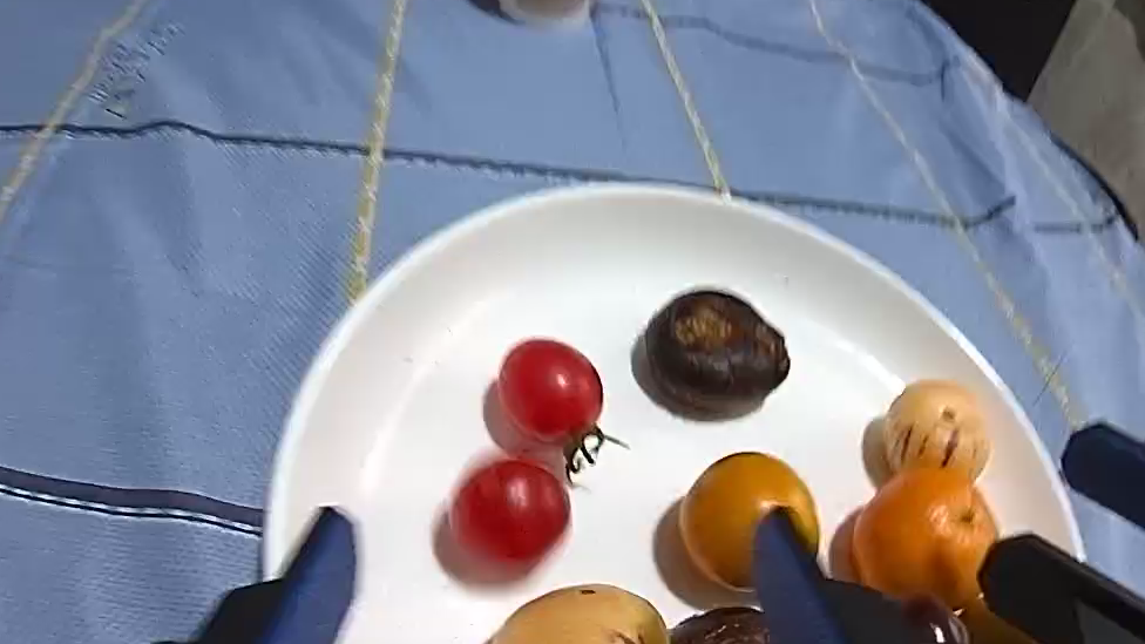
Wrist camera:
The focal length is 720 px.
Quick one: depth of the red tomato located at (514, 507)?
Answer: 0.16 meters.
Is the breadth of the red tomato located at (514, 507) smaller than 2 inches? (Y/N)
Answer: Y.
